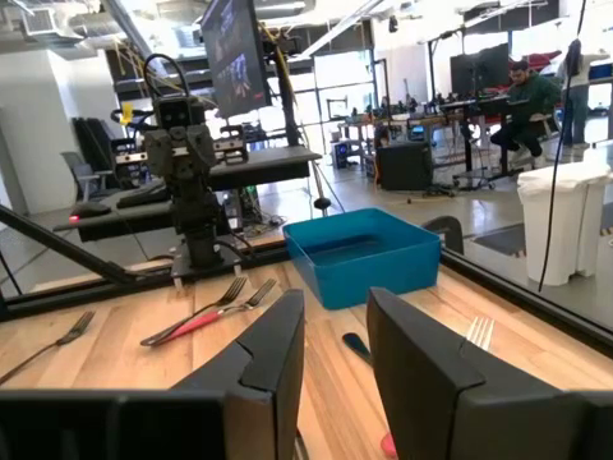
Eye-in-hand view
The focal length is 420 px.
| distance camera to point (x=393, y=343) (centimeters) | 8 |
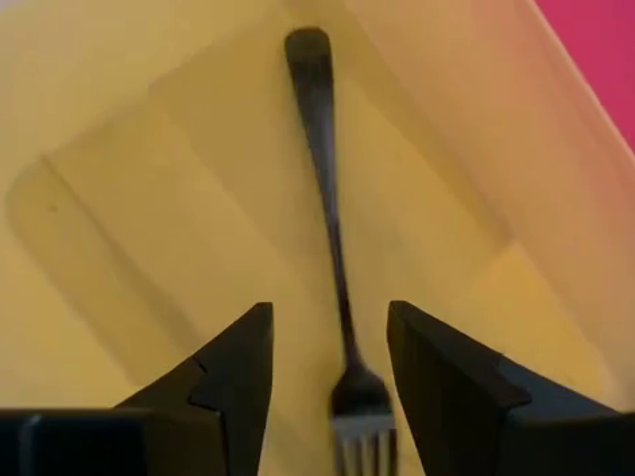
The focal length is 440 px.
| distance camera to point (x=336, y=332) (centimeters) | 18 |
